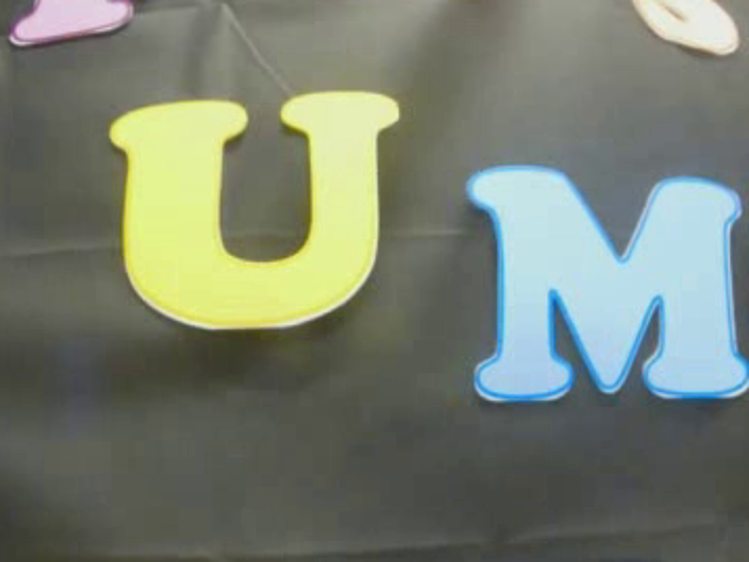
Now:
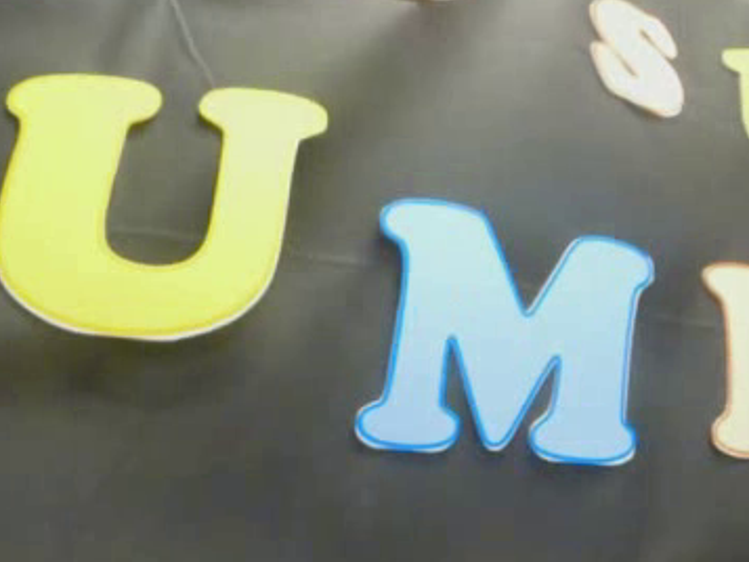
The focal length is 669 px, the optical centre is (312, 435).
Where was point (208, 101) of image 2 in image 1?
[289, 109]
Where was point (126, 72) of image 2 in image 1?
[210, 94]
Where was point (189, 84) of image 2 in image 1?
[269, 97]
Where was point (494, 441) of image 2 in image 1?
[609, 384]
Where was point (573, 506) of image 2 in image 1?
[697, 441]
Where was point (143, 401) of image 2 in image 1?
[280, 382]
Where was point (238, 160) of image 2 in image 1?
[325, 157]
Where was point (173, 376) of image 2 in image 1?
[302, 357]
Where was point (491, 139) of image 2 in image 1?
[558, 102]
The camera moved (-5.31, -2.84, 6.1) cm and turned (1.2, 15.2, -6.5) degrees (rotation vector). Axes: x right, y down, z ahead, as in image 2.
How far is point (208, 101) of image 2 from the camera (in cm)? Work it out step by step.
In image 1: (289, 109)
Lens distortion: too large to triangulate
Depth by eye ≈ 63.0 cm
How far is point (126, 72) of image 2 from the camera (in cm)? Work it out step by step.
In image 1: (210, 94)
Lens distortion: too large to triangulate
Depth by eye ≈ 61.2 cm
